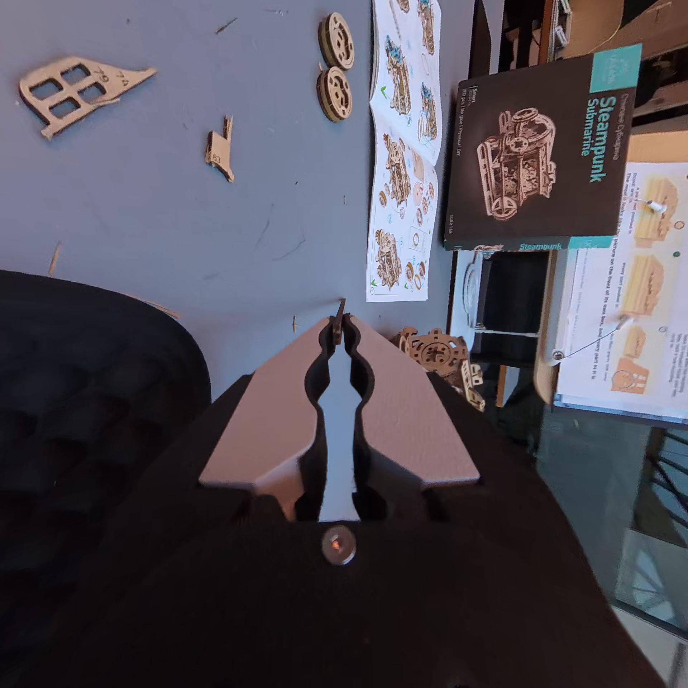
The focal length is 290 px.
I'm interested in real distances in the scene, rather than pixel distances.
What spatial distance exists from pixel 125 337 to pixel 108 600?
0.073 metres

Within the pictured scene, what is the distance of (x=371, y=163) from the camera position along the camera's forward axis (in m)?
0.234

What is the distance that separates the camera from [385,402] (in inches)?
3.34

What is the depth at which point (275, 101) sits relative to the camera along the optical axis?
0.154 metres

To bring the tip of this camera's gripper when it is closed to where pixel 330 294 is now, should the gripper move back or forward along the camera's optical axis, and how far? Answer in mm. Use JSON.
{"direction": "forward", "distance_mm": 54}

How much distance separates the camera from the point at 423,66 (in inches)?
11.02

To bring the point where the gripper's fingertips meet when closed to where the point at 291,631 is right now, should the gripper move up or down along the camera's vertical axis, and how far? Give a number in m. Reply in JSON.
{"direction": "down", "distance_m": 0.054}

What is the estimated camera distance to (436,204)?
33.6 centimetres

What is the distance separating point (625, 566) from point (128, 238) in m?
5.184

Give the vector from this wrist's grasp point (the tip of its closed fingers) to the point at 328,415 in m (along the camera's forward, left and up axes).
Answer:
(0.068, 0.011, -0.068)

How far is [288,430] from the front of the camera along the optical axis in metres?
0.076

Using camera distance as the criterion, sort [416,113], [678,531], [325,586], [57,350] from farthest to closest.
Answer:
[678,531], [416,113], [57,350], [325,586]

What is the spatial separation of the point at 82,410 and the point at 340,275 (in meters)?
0.164

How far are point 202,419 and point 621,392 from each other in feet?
1.553

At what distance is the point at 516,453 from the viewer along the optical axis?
0.070 m

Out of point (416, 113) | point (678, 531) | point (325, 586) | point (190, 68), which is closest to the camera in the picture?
point (325, 586)

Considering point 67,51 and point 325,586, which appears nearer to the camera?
point 325,586

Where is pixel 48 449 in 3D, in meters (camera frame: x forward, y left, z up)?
(0.082, 0.084, -0.030)

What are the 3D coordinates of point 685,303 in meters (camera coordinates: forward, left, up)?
(0.334, -0.395, 0.047)

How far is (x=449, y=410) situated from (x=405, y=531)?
0.038 metres

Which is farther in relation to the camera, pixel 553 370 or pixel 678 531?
pixel 678 531

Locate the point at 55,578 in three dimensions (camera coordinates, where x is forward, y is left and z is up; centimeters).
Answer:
(8.6, 8.6, -7.0)

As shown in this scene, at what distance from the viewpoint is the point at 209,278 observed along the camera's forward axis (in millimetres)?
135

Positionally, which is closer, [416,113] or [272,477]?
[272,477]

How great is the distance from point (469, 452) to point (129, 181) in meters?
0.145

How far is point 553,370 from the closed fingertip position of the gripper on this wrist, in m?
0.356

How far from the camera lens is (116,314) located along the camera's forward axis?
0.093 m
